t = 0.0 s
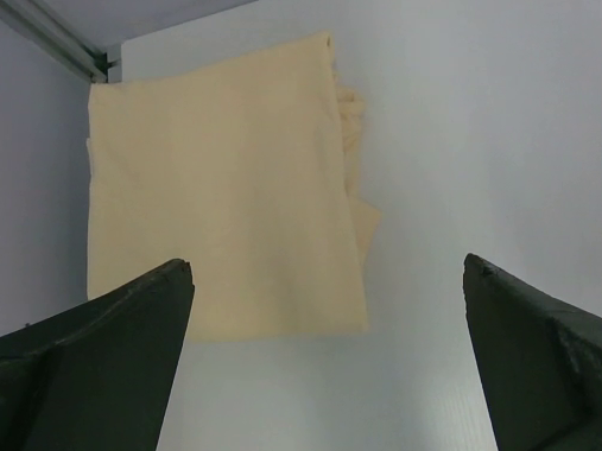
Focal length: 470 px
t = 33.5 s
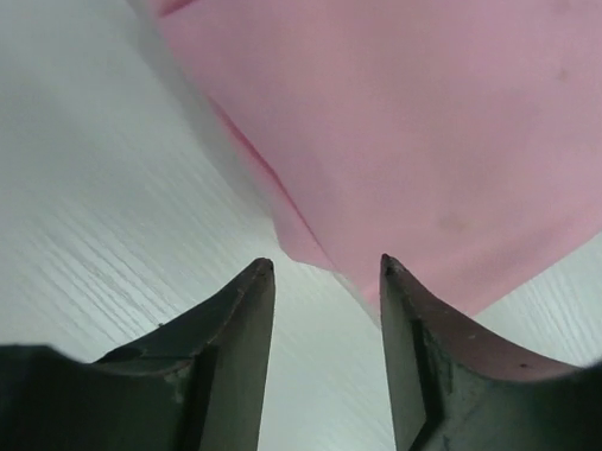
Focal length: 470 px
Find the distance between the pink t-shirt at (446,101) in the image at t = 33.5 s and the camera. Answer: 21.1 centimetres
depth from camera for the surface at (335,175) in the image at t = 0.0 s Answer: 38.4 centimetres
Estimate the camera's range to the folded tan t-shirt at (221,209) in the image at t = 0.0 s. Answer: 40.1 centimetres
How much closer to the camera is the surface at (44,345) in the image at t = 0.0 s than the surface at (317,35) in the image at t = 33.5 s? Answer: 11.0 centimetres
